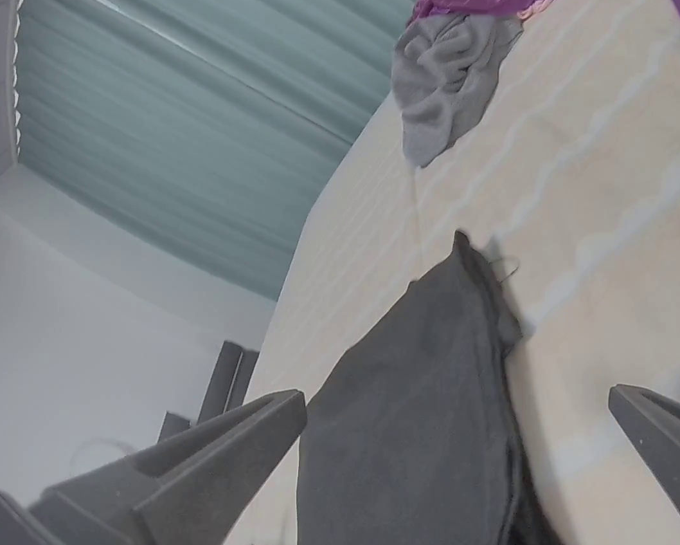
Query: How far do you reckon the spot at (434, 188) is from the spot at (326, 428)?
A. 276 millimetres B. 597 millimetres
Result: A
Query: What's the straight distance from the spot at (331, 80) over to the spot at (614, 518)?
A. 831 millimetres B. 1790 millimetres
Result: B
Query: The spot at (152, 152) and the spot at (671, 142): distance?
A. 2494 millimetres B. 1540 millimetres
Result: A
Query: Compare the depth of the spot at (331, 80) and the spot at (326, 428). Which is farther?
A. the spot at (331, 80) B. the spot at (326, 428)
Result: A
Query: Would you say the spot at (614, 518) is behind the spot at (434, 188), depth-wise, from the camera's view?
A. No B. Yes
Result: A
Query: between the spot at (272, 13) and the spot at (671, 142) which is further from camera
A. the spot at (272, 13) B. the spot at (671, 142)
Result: A
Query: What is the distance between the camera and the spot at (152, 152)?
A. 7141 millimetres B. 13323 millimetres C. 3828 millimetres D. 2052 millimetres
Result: D
